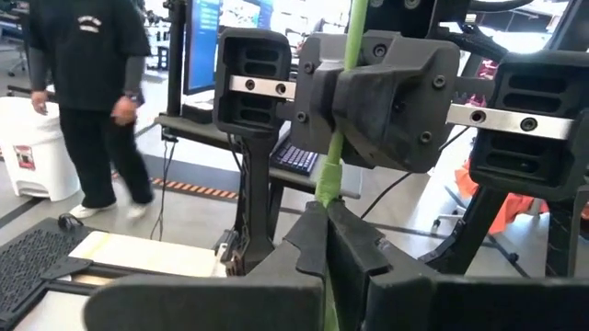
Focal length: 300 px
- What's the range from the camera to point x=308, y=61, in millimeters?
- 143 millimeters
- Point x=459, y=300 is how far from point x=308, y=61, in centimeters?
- 12.8 centimeters
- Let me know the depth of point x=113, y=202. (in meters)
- 1.979 meters
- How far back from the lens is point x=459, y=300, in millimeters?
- 34 millimeters
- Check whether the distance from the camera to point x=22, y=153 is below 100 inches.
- yes
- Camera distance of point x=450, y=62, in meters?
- 0.122 meters
